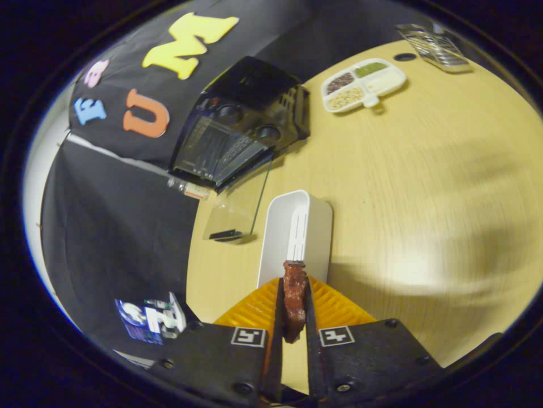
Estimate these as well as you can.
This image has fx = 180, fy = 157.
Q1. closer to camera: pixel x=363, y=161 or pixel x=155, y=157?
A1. pixel x=363, y=161

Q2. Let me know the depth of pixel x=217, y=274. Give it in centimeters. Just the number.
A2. 42.6

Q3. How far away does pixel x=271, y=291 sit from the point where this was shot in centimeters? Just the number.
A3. 11.6

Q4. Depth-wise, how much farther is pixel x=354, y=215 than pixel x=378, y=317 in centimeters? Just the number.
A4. 7.4

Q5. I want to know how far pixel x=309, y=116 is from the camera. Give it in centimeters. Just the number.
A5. 34.1

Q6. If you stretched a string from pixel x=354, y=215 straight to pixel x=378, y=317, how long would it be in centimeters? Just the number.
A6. 13.0

